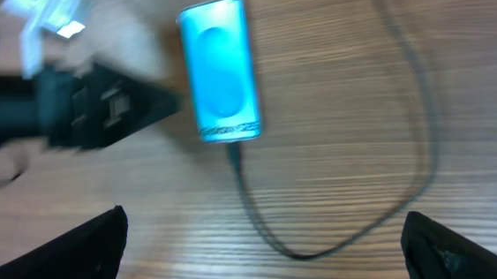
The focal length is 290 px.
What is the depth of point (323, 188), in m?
0.300
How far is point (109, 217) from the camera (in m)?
0.085
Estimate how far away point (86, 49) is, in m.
0.350
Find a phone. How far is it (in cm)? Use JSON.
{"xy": [211, 21], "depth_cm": 29.6}
